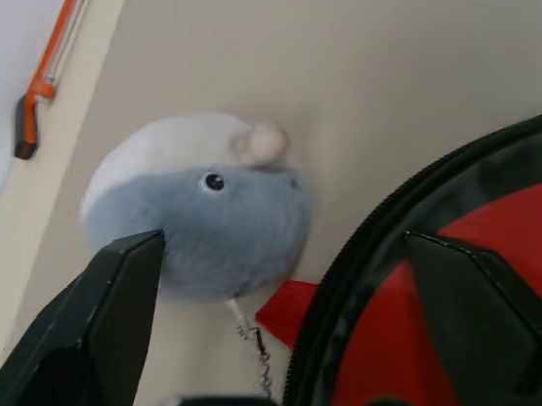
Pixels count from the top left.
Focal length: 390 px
### Give me the range from the camera to the point at (317, 378). Answer in mm.
109 millimeters

### Give me the range from the camera to the point at (213, 289). Answer in mm.
117 millimeters

### Give me the range from the camera to the point at (521, 307). Answer in mm.
66 millimeters

### Give me the range from the camera to the point at (427, 167). Answer in mm.
112 millimeters

### Give me the range from the camera to the point at (171, 208). Answer in mm.
108 millimeters

### Give me the range from the camera to the point at (333, 116). Answer in mm.
139 millimeters

### Distance of the point at (407, 241) from the lens? Answer in mm.
103 millimeters

